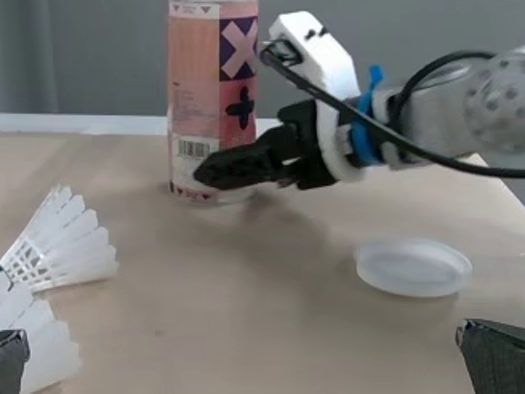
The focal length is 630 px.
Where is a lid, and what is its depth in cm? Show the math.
Pixel: (400, 266)
Opposite edges: (357, 268), (471, 268)
Size in pixels = 471 - 357 = 114 px
Real size ~ 7.1 cm
Depth = focal length * real size / size in pixels = 630 * 7.1 / 114 = 39.2 cm
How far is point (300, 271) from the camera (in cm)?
38.9
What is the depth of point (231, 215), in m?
0.473
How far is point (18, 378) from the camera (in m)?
0.102
